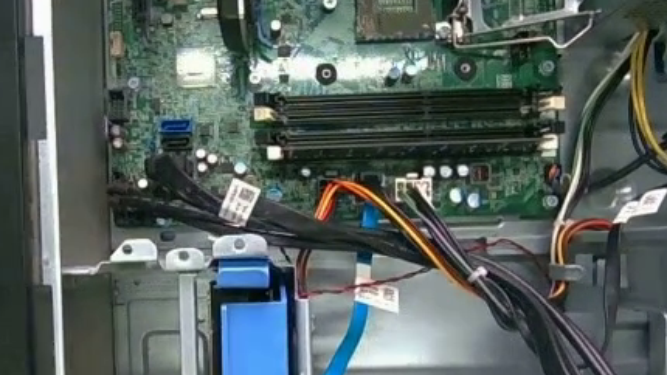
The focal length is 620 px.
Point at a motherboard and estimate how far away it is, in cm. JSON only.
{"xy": [284, 53], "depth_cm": 33.4}
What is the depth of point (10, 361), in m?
0.183
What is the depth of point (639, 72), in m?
0.306
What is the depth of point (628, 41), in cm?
32.6
